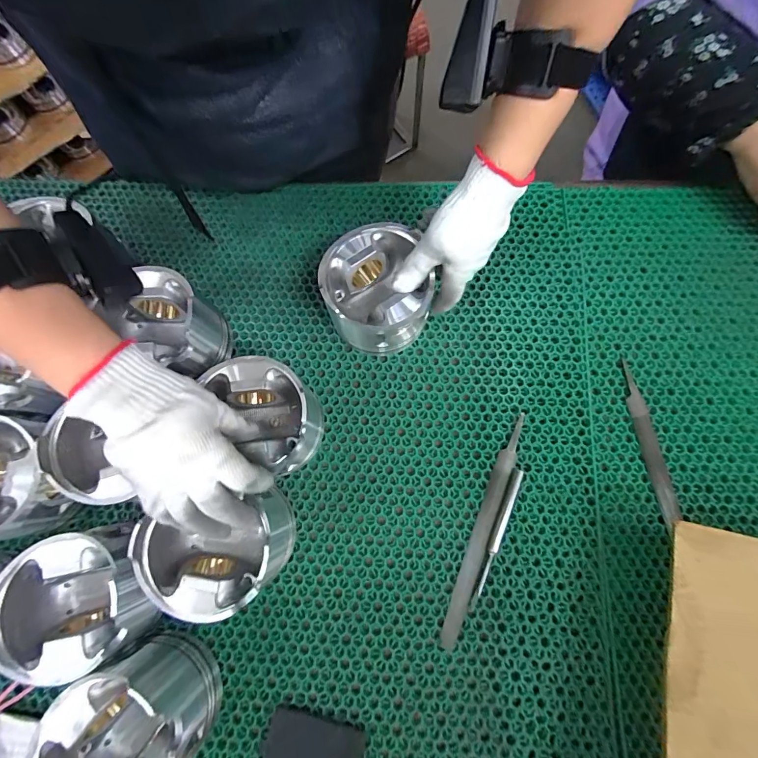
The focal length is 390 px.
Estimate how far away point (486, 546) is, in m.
0.400
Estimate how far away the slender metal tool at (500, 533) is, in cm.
39.9
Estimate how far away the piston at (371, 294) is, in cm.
41.8
